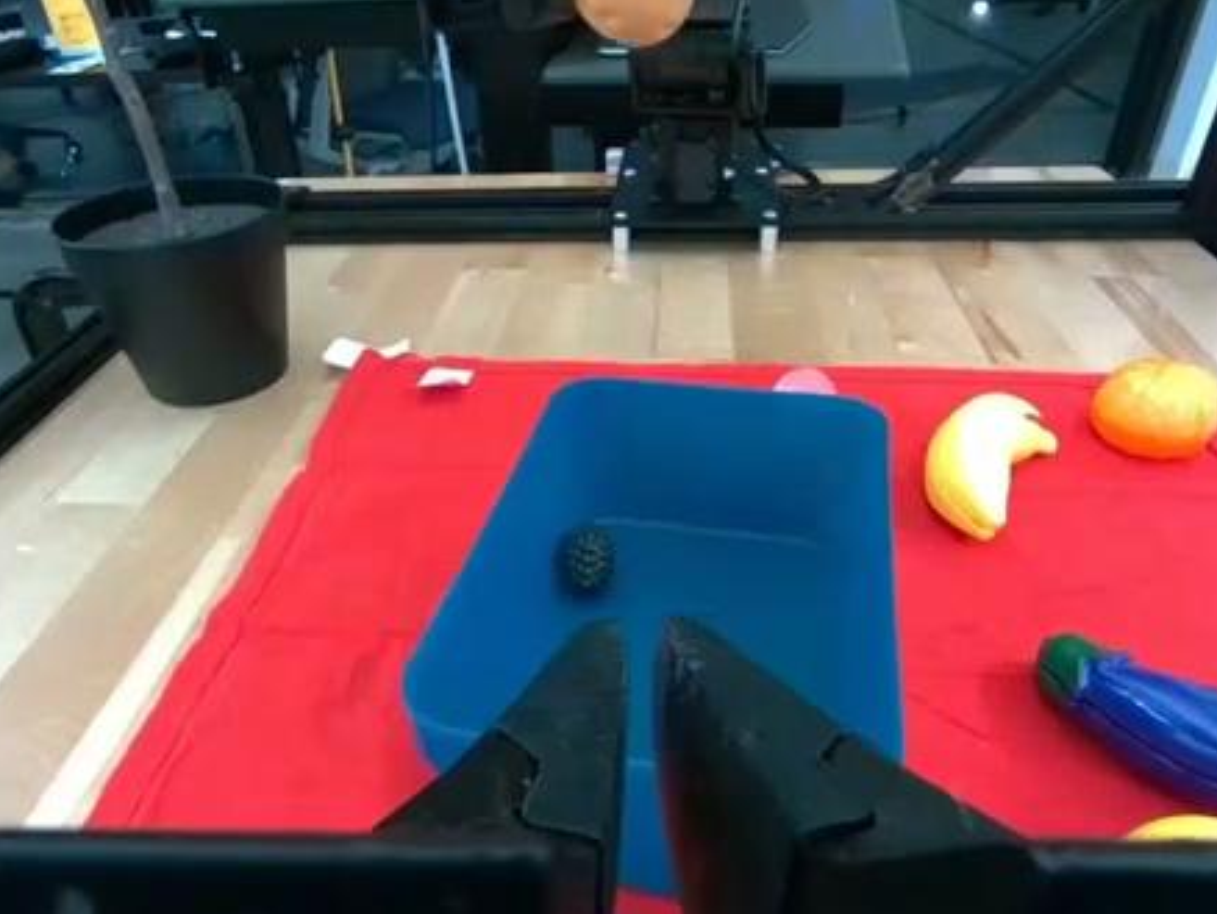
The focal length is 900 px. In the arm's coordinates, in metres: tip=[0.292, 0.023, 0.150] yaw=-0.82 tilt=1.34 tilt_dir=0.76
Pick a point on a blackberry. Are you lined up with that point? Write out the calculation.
Blackberry: at (584, 548)
Spot straight below the gripper: below the image
Error right in the image ≈ -0.006 m
Error up in the image ≈ 0.202 m
Image right, in the arm's axes = (cos(yaw), sin(yaw)) = (cos(-0.82), sin(-0.82)) = (0.682, -0.731)
Image up, in the arm's axes = (-sin(yaw), cos(yaw)) = (0.731, 0.682)
Move = error right × image right + error up × image up = -0.006 × (0.682, -0.731) + 0.202 × (0.731, 0.682) = (0.144, 0.142) m
Goal = tip + move = (0.292, 0.023) + (0.144, 0.142) = (0.436, 0.165) m
Length of the move = √(0.144² + 0.142²) = 0.202 m
Lined up (within 0.02 m)? 0.202 ≥ 0.02, so no
